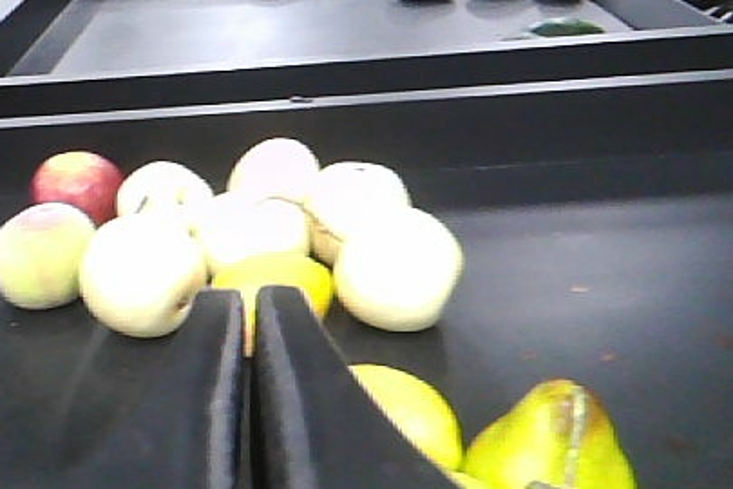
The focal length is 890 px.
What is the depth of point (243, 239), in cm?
62.4
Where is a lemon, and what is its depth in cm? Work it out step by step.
Pixel: (409, 401)
Edges: (372, 364), (462, 454)
Apparent size = sqrt((462 - 372)^2 + (454 - 364)^2) = 127 px
True size: about 6.2 cm
Distance from the camera = focal length * true size / apparent size = 890 * 6.2 / 127 = 43.4 cm
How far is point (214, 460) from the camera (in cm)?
7.7
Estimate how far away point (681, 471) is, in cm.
46.5
